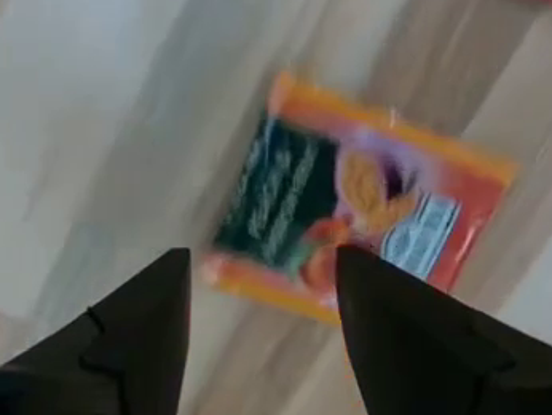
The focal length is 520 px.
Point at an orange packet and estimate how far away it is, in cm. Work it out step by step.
Position in the image: (356, 179)
Opposite edges: (240, 175), (462, 261)
Size in the image = √((462 - 240)² + (261 - 175)²) = 238 px
Physical size ≈ 7.4 cm
Depth = focal length × physical size / size in the image = 520 × 7.4 / 238 = 16.2 cm
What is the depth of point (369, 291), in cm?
8.7
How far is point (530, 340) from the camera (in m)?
0.066
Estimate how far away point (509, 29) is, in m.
0.143
